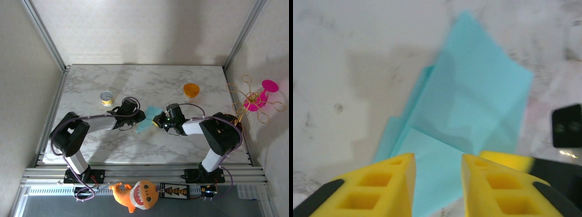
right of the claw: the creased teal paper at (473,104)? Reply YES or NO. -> YES
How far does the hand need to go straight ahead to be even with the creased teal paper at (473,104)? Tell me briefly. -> 7.9 centimetres more.
